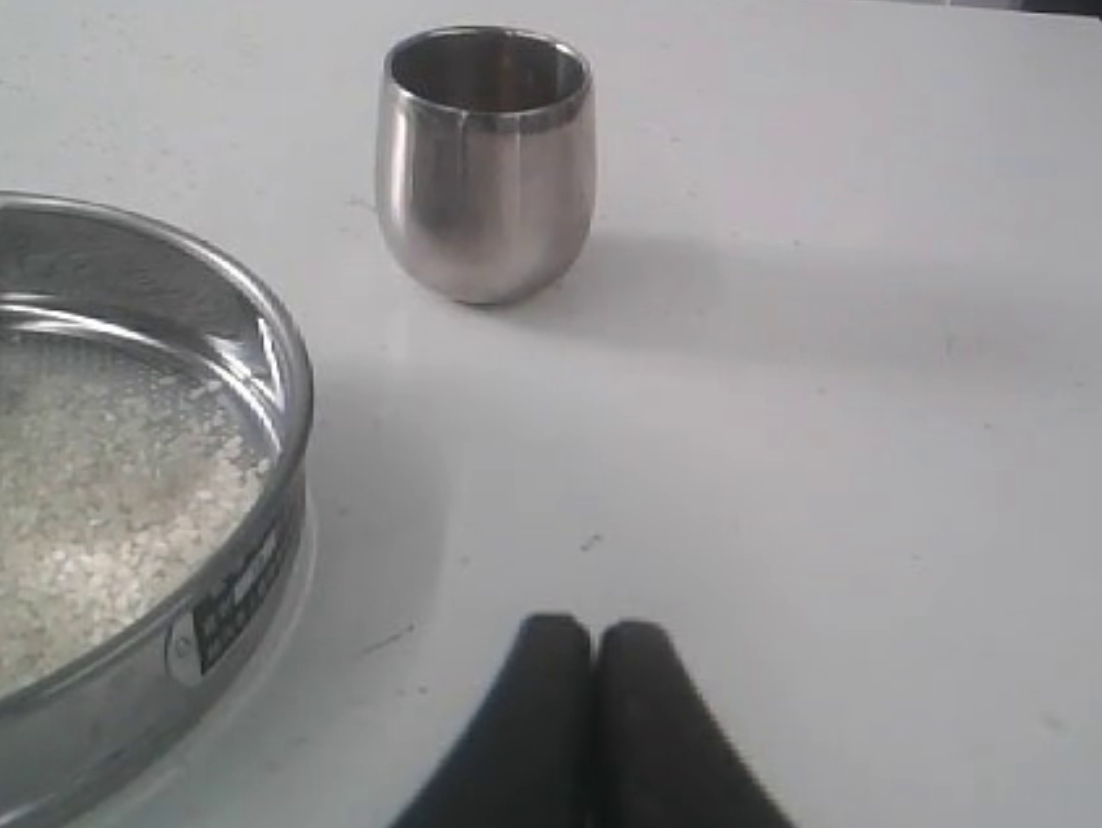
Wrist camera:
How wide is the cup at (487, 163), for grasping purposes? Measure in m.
~0.07 m

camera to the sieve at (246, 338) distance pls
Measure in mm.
~374 mm

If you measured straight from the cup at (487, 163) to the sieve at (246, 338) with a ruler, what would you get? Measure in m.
~0.09 m

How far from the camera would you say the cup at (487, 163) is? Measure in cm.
~40 cm

